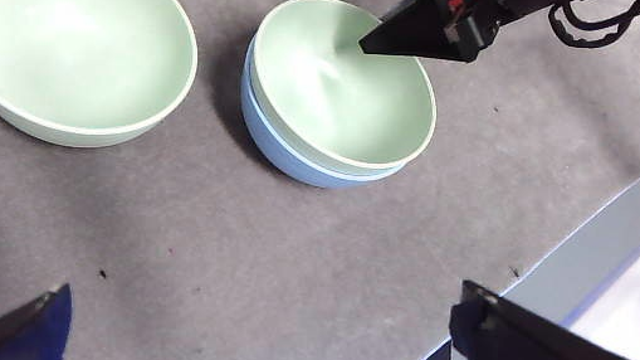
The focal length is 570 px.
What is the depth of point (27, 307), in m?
0.101
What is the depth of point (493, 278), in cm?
45.1
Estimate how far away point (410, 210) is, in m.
0.448
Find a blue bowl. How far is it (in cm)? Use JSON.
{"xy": [274, 147], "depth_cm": 37.5}
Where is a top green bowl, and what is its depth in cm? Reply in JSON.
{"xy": [352, 110], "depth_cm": 44.6}
